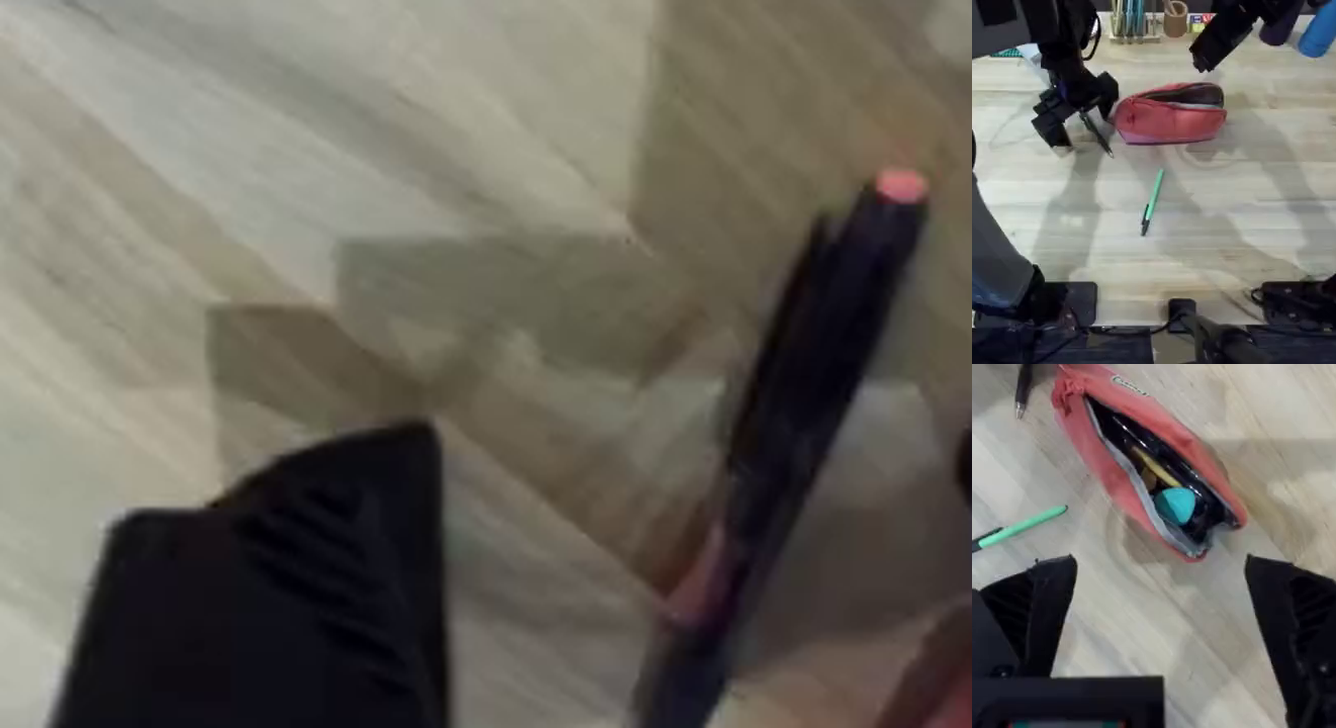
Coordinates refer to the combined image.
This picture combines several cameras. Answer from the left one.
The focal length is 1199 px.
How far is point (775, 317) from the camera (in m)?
0.197
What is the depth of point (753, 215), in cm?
18.8
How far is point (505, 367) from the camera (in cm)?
20.2
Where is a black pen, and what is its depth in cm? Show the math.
Location: (779, 442)
Endpoints: (723, 461), (807, 496)
Span in the image = sqrt((807 - 723)**2 + (496 - 461)**2) = 91 px
Physical span ~ 1.5 cm
Depth = focal length * physical span / span in the image = 1199 * 1.5 / 91 = 19.8 cm
